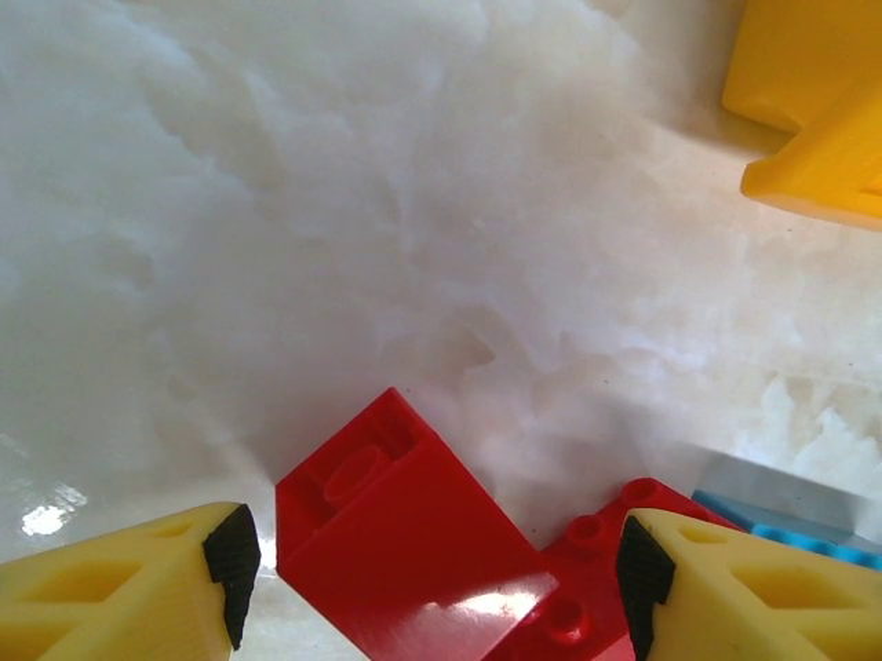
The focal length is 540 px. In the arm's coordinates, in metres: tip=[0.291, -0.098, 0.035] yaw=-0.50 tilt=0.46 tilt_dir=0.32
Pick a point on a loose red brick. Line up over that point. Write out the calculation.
Loose red brick: pixel (401, 552)
Spot straight below the gripper: (436, 532)
Offset right in the picture ≈ -0.008 m
Offset up in the picture ≈ 0.002 m
Picture right, in the arm's axes = (cos(yaw), sin(yaw)) = (cos(-0.50), sin(-0.50)) = (0.878, -0.479)
Picture up, in the arm's axes = (-sin(yaw), cos(yaw)) = (0.479, 0.878)
Move = offset right × picture right + offset up × picture up = -0.008 × (0.878, -0.479) + 0.002 × (0.479, 0.878) = (-0.006, 0.006) m
Goal = tip + move = (0.291, -0.098) + (-0.006, 0.006) = (0.285, -0.092) m
Length of the move = √((-0.006)² + 0.006²) = 0.008 m
Lined up to begin with (within 0.02 m)? 0.008 < 0.02, so yes
